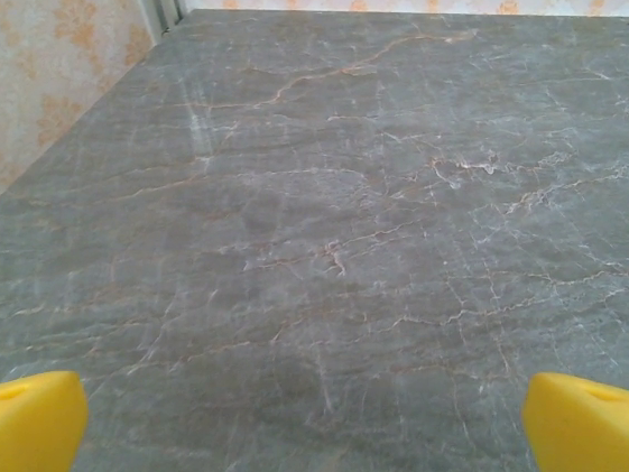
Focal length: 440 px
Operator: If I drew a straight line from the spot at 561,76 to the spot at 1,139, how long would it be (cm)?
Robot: 42.3 cm
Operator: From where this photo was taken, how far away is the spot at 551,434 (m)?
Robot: 0.087 m
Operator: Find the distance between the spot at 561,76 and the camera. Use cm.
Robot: 31.9 cm
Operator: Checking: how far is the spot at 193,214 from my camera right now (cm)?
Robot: 25.2 cm
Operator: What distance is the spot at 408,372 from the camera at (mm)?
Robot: 181 mm
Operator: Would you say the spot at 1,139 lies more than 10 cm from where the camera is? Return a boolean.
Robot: true
